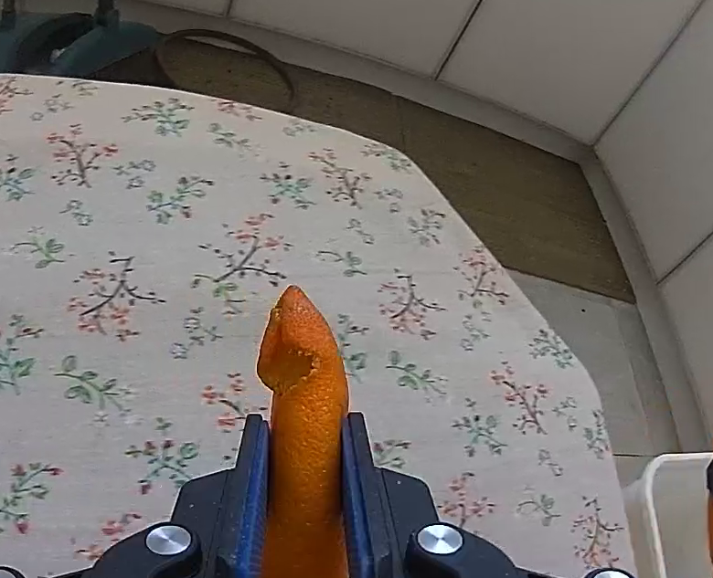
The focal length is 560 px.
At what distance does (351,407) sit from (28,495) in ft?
0.64

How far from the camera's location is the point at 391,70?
3.394 ft

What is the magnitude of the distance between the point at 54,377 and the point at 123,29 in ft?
2.08

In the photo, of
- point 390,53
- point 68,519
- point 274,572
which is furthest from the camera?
point 390,53

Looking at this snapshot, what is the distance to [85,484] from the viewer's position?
25.0 centimetres

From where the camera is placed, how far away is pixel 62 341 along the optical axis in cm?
28.4

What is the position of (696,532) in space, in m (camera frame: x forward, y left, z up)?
(0.519, -0.397, -0.275)

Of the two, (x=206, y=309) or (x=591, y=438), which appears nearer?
(x=206, y=309)

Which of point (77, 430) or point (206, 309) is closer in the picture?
point (77, 430)

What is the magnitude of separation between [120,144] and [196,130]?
2.43 inches

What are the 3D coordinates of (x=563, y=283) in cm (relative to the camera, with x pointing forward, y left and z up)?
(96.0, -37.0, 1.0)

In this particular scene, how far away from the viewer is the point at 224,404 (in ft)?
1.01

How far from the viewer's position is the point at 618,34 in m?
0.93

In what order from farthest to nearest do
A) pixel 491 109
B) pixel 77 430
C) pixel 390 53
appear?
pixel 491 109 > pixel 390 53 > pixel 77 430

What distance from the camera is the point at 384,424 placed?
1.122 ft

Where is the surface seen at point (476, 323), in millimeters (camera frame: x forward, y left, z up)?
(427, -92, -26)

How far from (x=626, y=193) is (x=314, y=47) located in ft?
2.23

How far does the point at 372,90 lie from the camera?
107.4 cm

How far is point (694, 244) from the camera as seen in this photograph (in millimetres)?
861

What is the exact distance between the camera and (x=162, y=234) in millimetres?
346

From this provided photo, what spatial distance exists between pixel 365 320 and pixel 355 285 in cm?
2.9

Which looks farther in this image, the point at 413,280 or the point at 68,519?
the point at 413,280

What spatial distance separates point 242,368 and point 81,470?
0.11 m
